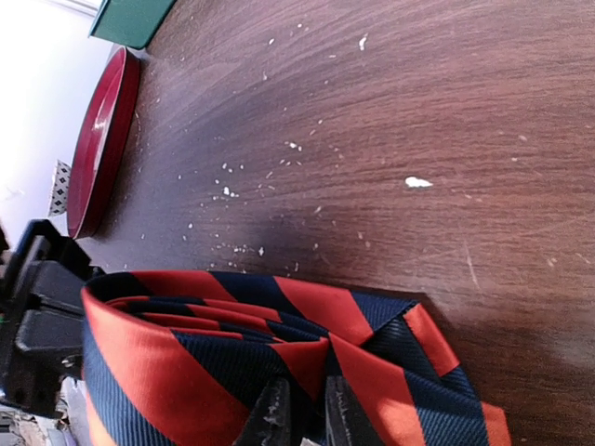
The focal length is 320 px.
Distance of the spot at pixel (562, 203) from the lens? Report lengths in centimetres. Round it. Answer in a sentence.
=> The distance between the lens and the spot at pixel (562, 203) is 7 centimetres.
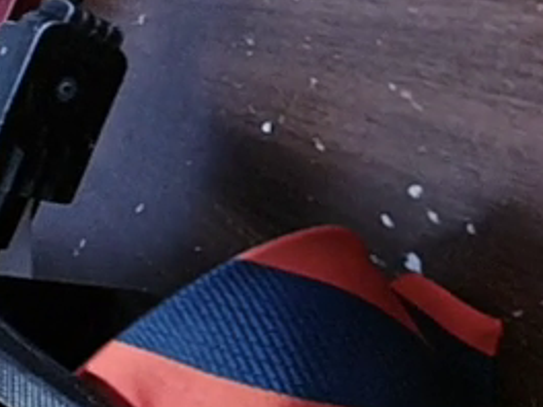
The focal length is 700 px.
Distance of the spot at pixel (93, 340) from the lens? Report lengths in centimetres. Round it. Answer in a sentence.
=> The distance between the lens and the spot at pixel (93, 340) is 20 centimetres.
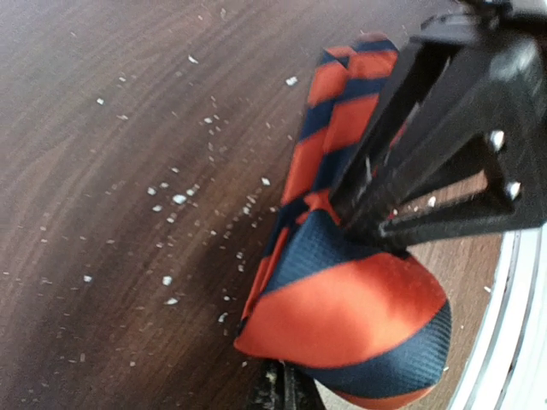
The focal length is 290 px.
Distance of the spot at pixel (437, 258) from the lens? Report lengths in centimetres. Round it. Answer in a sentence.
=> The distance between the lens and the spot at pixel (437, 258) is 15 centimetres.
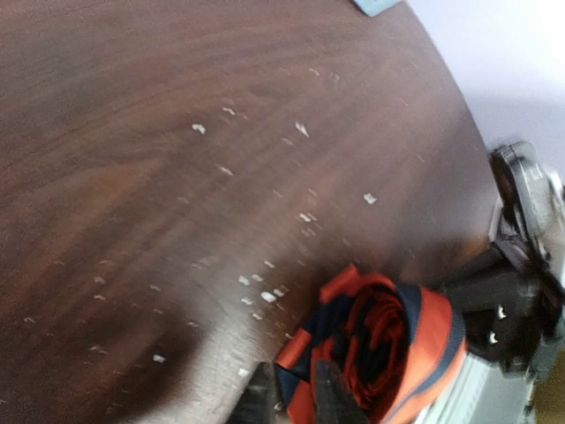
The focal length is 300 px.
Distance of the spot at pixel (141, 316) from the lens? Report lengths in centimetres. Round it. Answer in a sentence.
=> The distance between the lens and the spot at pixel (141, 316) is 11 centimetres.
